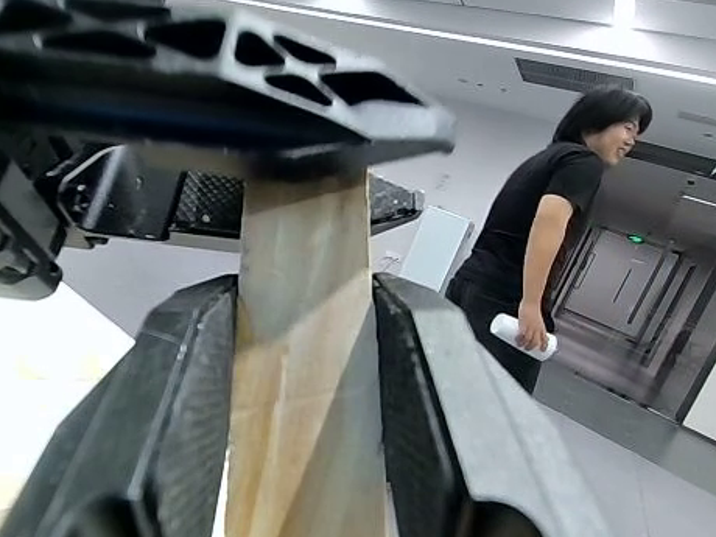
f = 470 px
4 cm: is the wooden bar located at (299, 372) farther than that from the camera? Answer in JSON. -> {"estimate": true}
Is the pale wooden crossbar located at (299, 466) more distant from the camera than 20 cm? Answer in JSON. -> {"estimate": false}
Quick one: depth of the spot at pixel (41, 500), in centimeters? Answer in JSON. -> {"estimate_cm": 5.0}
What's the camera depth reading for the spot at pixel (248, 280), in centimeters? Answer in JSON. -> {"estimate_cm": 9.4}
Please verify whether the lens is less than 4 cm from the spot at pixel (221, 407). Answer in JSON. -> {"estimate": false}
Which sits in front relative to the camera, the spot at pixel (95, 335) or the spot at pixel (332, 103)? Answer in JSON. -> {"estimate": "spot at pixel (332, 103)"}
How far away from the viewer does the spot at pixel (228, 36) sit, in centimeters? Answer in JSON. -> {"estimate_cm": 8.1}
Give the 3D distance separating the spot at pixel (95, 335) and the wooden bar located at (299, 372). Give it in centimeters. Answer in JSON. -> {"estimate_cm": 60.5}
